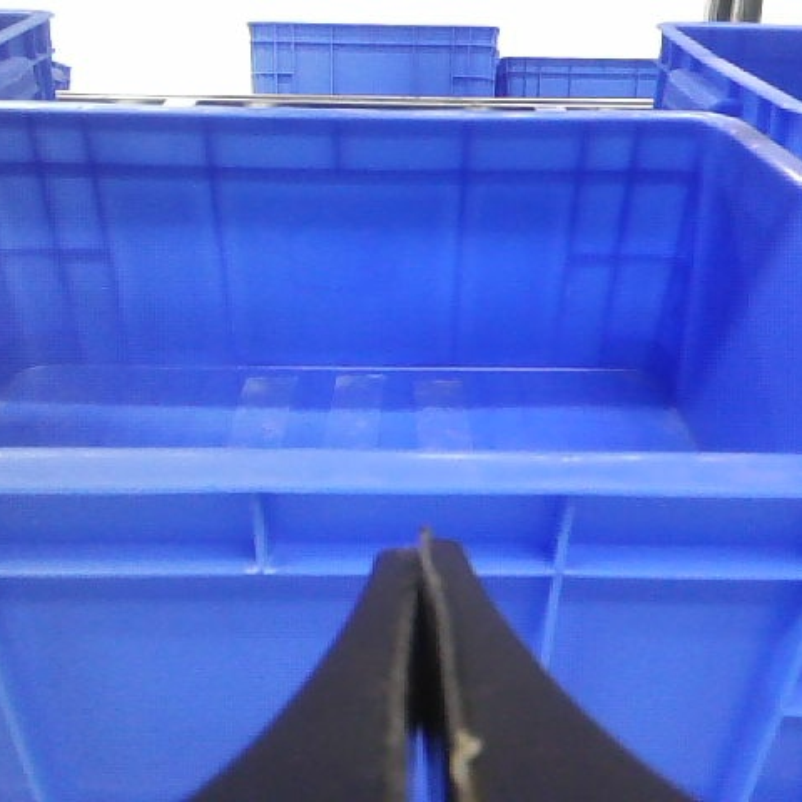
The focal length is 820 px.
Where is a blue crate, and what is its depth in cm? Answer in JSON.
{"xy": [299, 59], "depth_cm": 115.5}
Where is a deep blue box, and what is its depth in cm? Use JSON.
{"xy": [14, 54], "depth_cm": 59.1}
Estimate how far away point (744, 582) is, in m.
0.18
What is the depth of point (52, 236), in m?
0.45
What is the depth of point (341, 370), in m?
0.49
